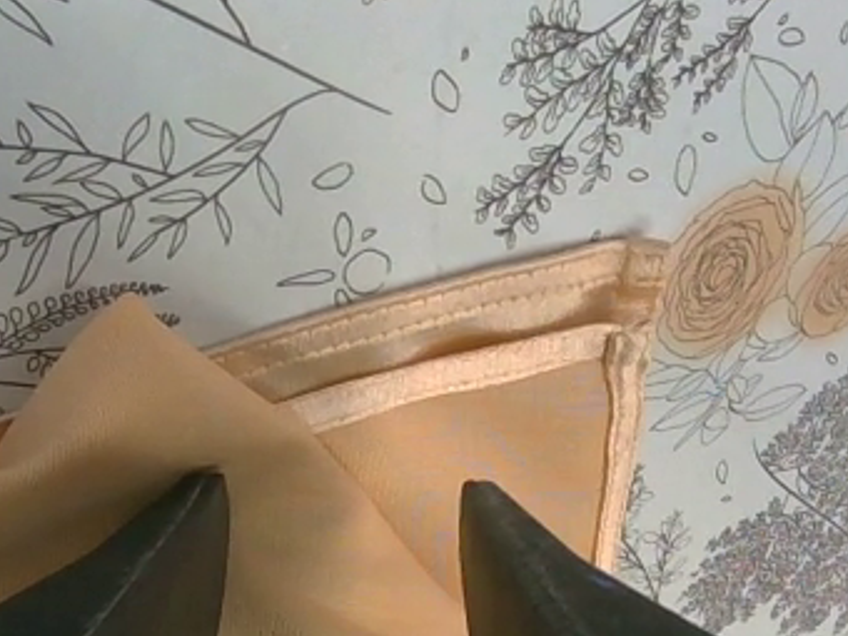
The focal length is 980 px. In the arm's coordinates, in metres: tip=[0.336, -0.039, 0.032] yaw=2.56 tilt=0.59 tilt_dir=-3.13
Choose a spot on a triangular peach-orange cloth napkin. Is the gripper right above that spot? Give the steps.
Triangular peach-orange cloth napkin: at (347, 422)
Going straight down, the gripper lands at: (313, 469)
Gap right in the picture ≈ 0.010 m
Gap up in the picture ≈ 0.001 m
Picture right, in the arm's axes = (cos(yaw), sin(yaw)) = (cos(2.56), sin(2.56)) = (-0.836, 0.549)
Picture up, in the arm's axes = (-sin(yaw), cos(yaw)) = (-0.549, -0.836)
Move = gap right · picture right + gap up · picture up = 0.010 · (-0.836, 0.549) + 0.001 · (-0.549, -0.836) = (-0.009, 0.005) m
Target = tip + move = (0.336, -0.039) + (-0.009, 0.005) = (0.327, -0.034) m
Length of the move = √((-0.009)² + 0.005²) = 0.010 m
Lined up (within 0.02 m)? 0.010 < 0.02, so yes
